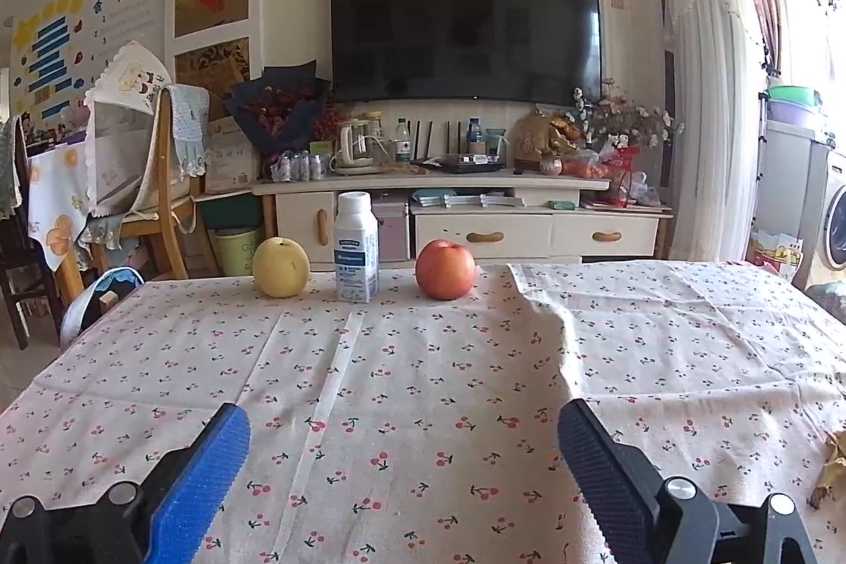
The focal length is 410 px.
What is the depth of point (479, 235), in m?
1.558
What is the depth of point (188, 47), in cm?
147.7
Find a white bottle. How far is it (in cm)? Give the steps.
Position in the image: (355, 226)
Edge pixels: (356, 191), (356, 302)
Apparent span = 302 - 191 = 111 px
Real span ≈ 13.8 cm
Distance from the camera = focal length · real span / apparent span = 410 · 13.8 / 111 = 51.0 cm
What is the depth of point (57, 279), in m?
1.129
